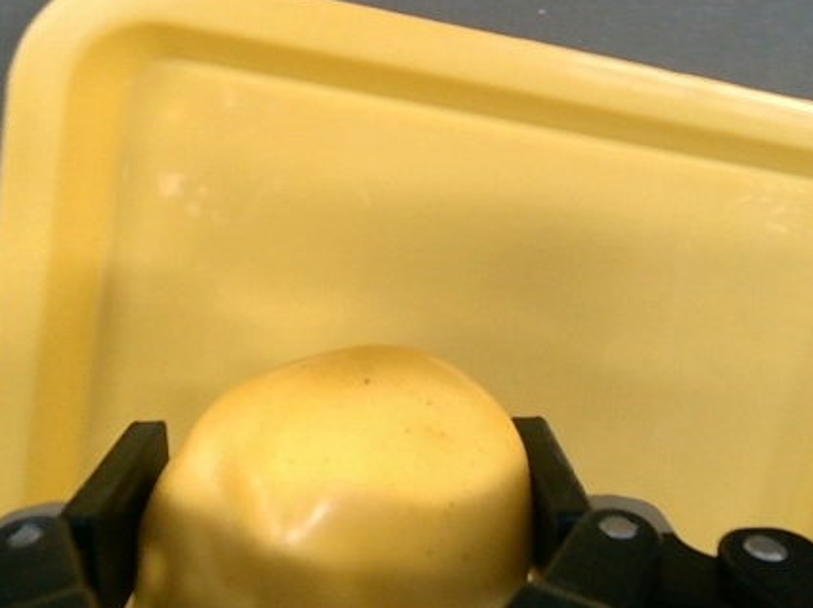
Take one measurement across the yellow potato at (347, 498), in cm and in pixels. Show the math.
Real span: about 6.6 cm
Edge pixels: (152, 498), (528, 498)
Apparent span = 528 - 152 = 376 px
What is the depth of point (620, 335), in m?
0.260
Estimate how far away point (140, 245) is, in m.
0.230
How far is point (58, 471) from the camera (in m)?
0.229
